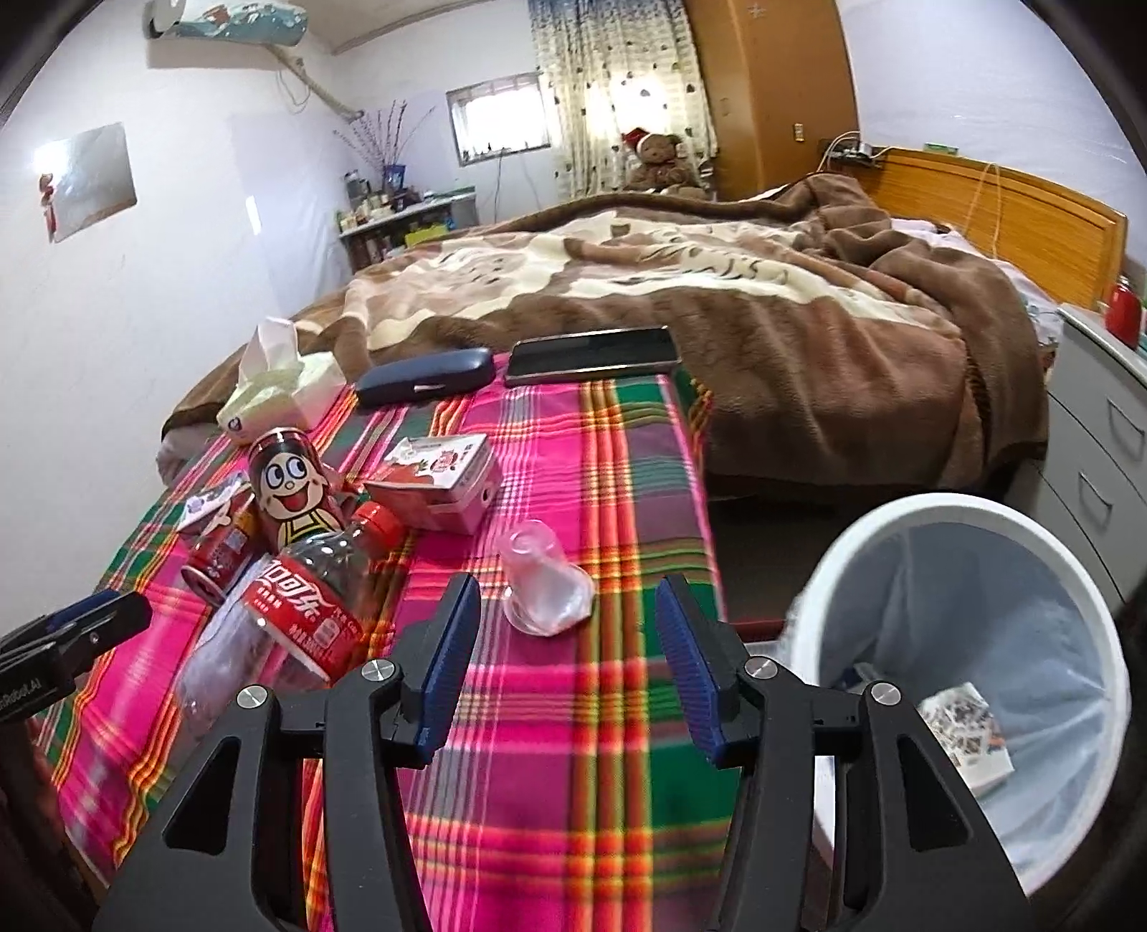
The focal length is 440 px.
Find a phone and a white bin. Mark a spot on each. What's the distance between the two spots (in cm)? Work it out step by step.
Phone: at (643, 350), depth ≈ 37.9 cm
White bin: at (914, 561), depth ≈ 20.6 cm
Difference in the image plane ≈ 22.0 cm
Depth difference = 37.9 - 20.6 = 17.3 cm
Total distance = √(difference in the image plane² + depth difference²) = √(22.0² + 17.3²) = 28.0 cm
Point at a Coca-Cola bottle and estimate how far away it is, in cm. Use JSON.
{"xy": [292, 632], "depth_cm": 15.2}
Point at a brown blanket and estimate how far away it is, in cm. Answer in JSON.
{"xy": [858, 354], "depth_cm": 50.0}
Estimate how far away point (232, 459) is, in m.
0.398
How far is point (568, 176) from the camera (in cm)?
208.0
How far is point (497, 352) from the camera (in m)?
0.540
